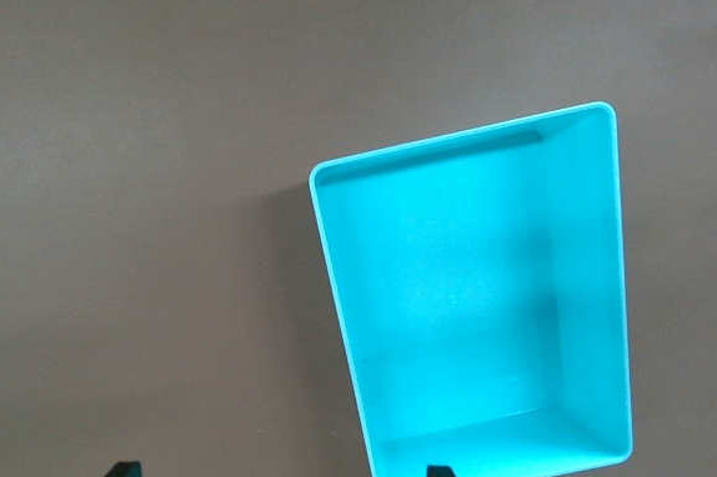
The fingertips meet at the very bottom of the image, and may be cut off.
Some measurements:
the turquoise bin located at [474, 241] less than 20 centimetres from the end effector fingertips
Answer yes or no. no
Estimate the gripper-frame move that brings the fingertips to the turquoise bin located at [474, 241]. right 16.9 centimetres; up 8.1 centimetres; forward 33.4 centimetres
